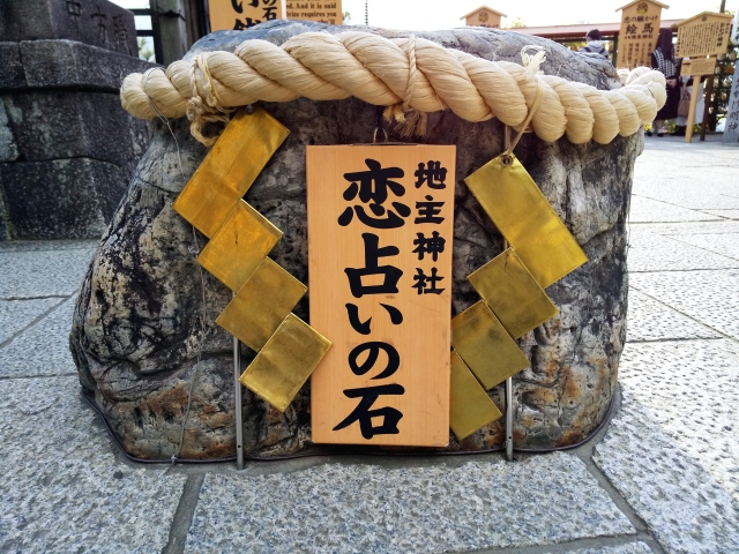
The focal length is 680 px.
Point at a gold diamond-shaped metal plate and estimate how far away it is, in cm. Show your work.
Position in the image: (527, 219)
Endpoints: (484, 165), (566, 274)
Size in the image = √((566 − 484)² + (274 − 165)²) = 136 px
Actual size ≈ 19.5 cm
Depth = focal length × actual size ÷ size in the image = 680 × 19.5 ÷ 136 = 97.5 cm
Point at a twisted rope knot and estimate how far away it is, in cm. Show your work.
Position in the image: (394, 87)
Endpoints: (126, 77), (662, 100)
Size in the image = √((662 − 126)² + (100 − 77)²) = 536 px
Actual size ≈ 70.2 cm
Depth = focal length × actual size ÷ size in the image = 680 × 70.2 ÷ 536 = 89.1 cm
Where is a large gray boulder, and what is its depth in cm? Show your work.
Position in the image: (181, 331)
Endpoints: (75, 327), (625, 221)
Size in the image = √((625 − 75)² + (327 − 221)²) = 560 px
Actual size ≈ 84.7 cm
Depth = focal length × actual size ÷ size in the image = 680 × 84.7 ÷ 560 = 102.8 cm
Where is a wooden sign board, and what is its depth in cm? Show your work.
Position in the image: (381, 292)
Endpoints: (379, 144), (383, 442)
Size in the image = √((383 − 379)² + (442 − 144)²) = 298 px
Actual size ≈ 43.0 cm
Depth = focal length × actual size ÷ size in the image = 680 × 43.0 ÷ 298 = 98.1 cm
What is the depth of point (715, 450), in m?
1.044
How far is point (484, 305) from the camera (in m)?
0.990
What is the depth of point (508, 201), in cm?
96.4
